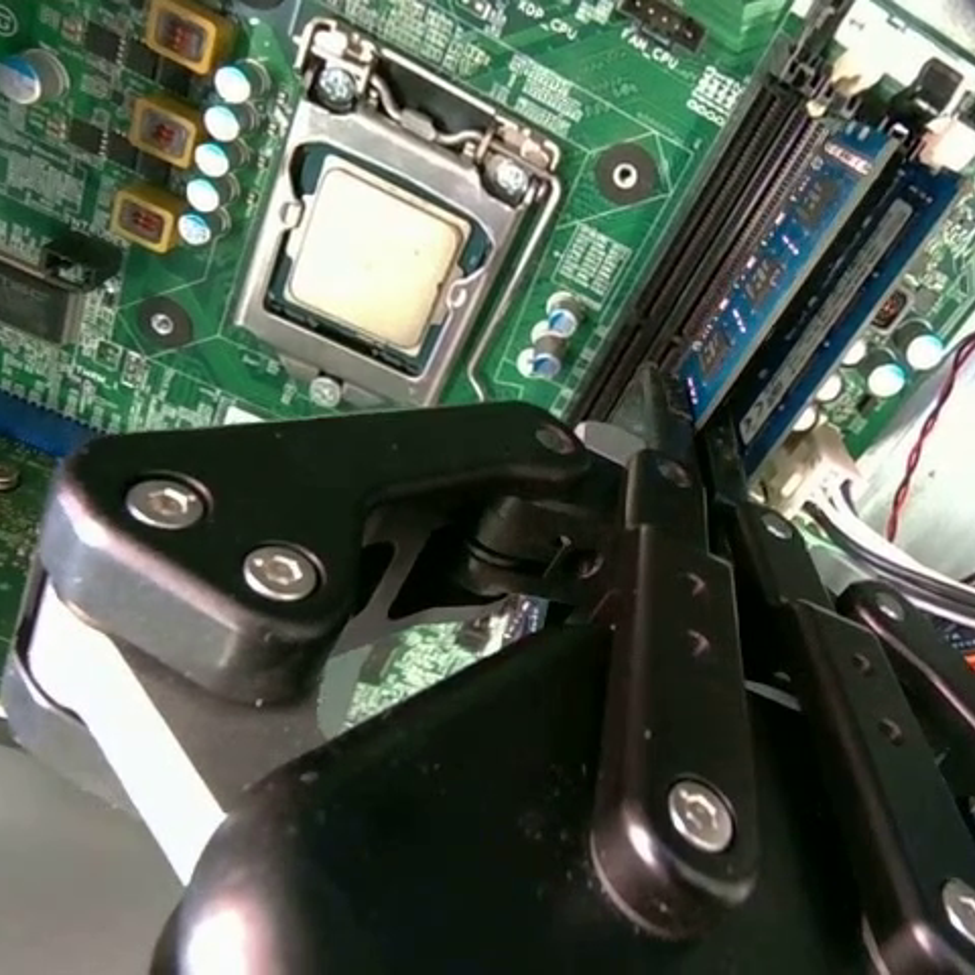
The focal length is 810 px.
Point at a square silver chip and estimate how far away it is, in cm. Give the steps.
Pixel: (376, 252)
Opposite edges: (302, 224), (440, 293)
Apparent size = sqrt((440 - 302)^2 + (293 - 224)^2) = 154 px
Actual size: about 3.0 cm
Depth = focal length * actual size / apparent size = 810 * 3.0 / 154 = 15.8 cm
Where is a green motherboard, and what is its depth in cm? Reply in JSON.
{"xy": [569, 104], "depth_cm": 15.2}
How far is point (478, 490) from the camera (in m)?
0.10
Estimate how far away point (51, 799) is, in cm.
20.7
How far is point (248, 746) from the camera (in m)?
0.07
